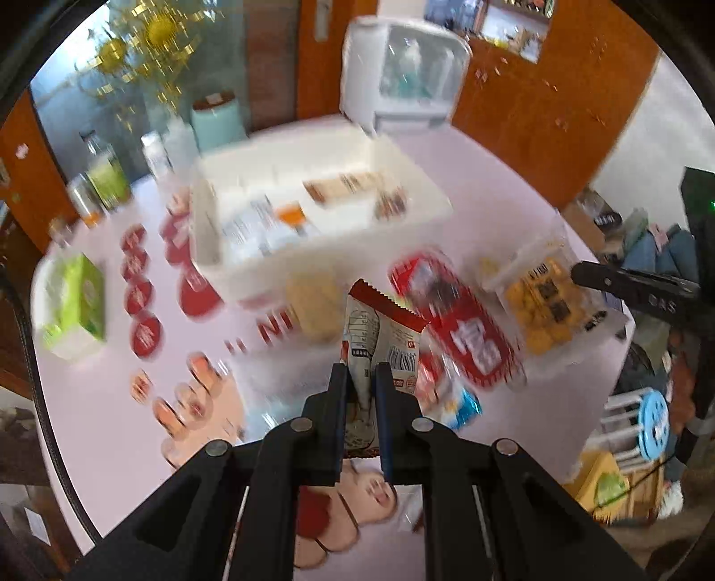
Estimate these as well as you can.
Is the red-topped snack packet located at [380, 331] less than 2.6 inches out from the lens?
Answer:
No
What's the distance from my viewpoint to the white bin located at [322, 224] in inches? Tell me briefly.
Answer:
Maybe 15.8 inches.
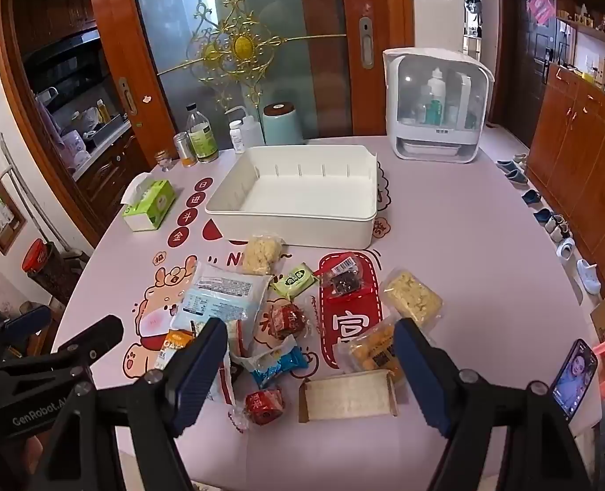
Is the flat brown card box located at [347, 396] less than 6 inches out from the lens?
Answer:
No
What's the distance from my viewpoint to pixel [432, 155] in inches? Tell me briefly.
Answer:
Maybe 25.3 inches.
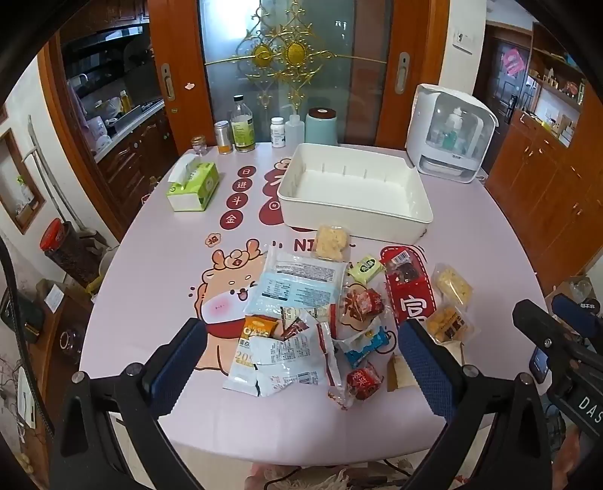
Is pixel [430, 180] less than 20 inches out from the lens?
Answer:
No
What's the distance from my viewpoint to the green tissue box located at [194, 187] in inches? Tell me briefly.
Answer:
Maybe 19.6 inches.
